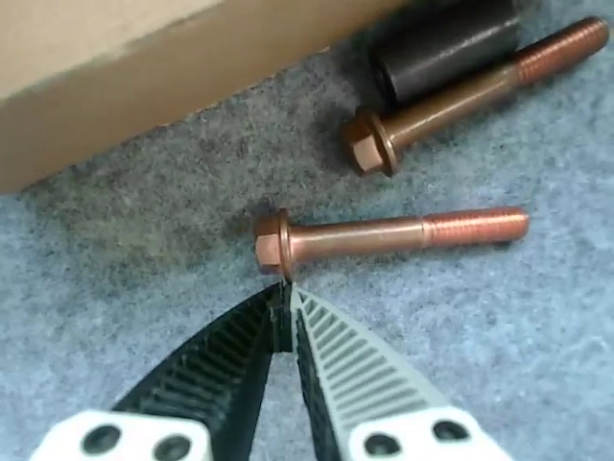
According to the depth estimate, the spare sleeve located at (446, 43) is 10.2 cm from the camera.
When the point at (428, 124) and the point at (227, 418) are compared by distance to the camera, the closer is the point at (227, 418).
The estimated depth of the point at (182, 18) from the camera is 6.3 cm.
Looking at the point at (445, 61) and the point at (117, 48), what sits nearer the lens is the point at (117, 48).
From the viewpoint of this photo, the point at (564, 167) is 11.7 cm away.
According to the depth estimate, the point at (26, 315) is 13.0 cm from the camera.
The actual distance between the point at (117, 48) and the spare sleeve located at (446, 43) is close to 7.4 cm.
